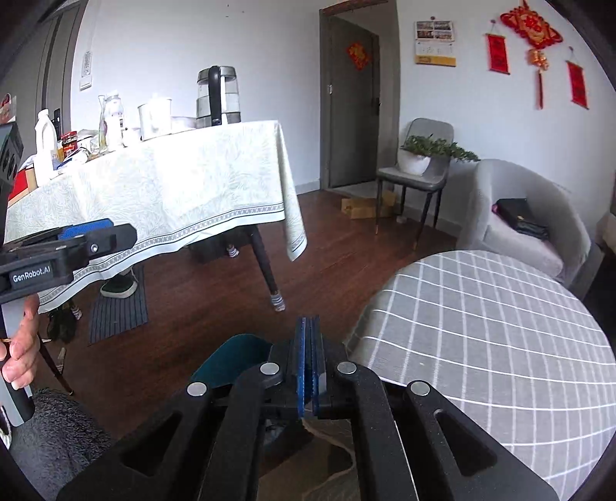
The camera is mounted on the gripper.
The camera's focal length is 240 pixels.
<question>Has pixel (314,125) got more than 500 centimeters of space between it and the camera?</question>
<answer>no</answer>
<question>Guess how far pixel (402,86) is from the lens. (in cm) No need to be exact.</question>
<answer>It's 135 centimeters away.</answer>
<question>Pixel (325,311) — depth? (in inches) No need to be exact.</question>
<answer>Somewhere near 38 inches.</answer>
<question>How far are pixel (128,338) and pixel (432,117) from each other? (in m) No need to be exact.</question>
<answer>Approximately 2.24 meters.</answer>
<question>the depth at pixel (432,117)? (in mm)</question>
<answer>It's about 1302 millimeters away.</answer>
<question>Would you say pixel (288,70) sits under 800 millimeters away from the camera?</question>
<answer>no</answer>
